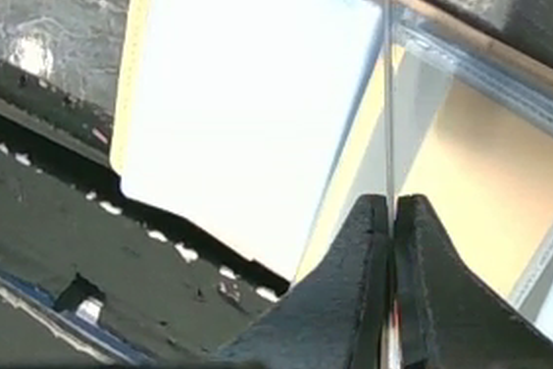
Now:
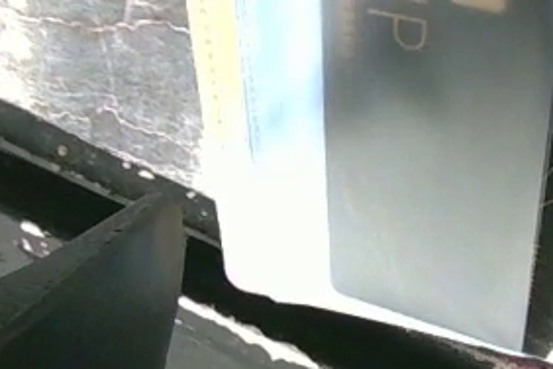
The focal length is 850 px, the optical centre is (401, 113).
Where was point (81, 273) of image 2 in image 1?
on the gripper
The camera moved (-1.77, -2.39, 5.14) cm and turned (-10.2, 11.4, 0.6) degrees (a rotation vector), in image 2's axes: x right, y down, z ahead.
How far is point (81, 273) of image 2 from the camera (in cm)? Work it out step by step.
In image 1: it moves with the camera, so can't triangulate
Depth by eye ≈ 10.3 cm
